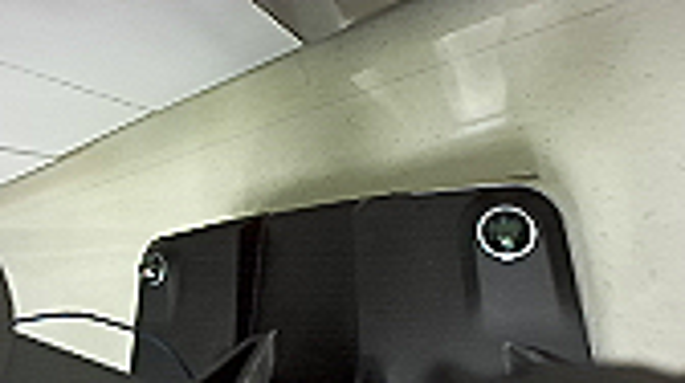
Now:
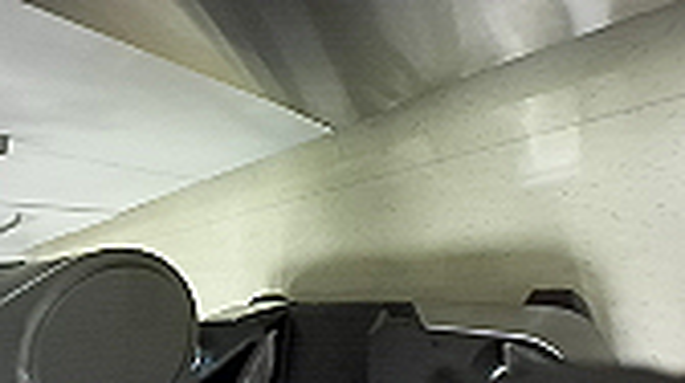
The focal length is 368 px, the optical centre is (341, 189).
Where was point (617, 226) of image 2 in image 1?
[573, 121]
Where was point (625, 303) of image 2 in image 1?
[580, 190]
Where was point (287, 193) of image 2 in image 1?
[249, 123]
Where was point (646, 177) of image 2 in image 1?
[598, 74]
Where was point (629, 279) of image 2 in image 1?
[584, 168]
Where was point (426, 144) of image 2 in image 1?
[393, 61]
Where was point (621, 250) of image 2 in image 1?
[577, 143]
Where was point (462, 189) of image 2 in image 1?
[430, 101]
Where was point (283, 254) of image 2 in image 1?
[246, 186]
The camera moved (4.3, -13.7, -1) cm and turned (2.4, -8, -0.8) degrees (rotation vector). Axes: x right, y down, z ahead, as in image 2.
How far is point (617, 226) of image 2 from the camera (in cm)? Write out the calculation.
Match in image 1: (573, 121)
Lens distortion: small
Without the rotation = (573, 121) rotated by (-2.4, 8, 0.8) degrees = (651, 134)
Shift in y = 134 - 226 = -92 px
Pixels from centre = 134 - 189 = -55 px
Depth = (focal length * move down - pixels from centre * move ahead) / shift = (368 * (-13.7) - (-55) * (-1)) / (-92) = (-5041.6 - 55) / (-92) = -5096.6 / (-92) = 55.4 cm
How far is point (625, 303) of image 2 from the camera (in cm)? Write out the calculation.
Match in image 1: (580, 190)
Lens distortion: small
Without the rotation = (580, 190) rotated by (-2.4, 8, 0.8) degrees = (661, 211)
Shift in y = 211 - 303 = -92 px
Pixels from centre = 211 - 189 = 22 px
Depth = (focal length * move down - pixels from centre * move ahead) / shift = (368 * (-13.7) - 22 * (-1)) / (-92) = (-5041.6 - (-22)) / (-92) = -5019.6 / (-92) = 54.6 cm
